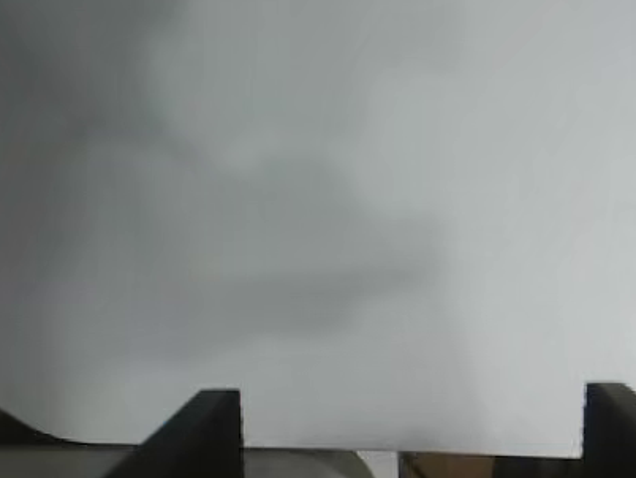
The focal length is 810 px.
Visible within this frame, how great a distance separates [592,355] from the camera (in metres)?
0.28

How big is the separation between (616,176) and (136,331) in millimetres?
175

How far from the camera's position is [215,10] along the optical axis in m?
0.27

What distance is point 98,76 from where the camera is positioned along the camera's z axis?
0.28m

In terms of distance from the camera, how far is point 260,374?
29.2 centimetres

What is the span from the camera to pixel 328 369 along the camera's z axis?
0.950 feet

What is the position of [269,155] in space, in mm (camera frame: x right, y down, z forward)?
(-16, -28, 280)

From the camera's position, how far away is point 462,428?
28.7 cm

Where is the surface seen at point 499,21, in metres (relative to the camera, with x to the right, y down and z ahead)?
(0.060, -0.072, 0.265)

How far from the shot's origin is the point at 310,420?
29.3 cm

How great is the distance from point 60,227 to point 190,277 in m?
0.05

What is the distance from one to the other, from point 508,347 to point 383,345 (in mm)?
44

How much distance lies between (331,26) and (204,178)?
67mm

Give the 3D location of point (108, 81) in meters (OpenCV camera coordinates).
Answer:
(-0.070, -0.053, 0.282)

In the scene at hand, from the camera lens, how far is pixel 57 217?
292 millimetres

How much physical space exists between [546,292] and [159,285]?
5.34 inches

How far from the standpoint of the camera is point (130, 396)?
0.981ft

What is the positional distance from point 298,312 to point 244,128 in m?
0.07
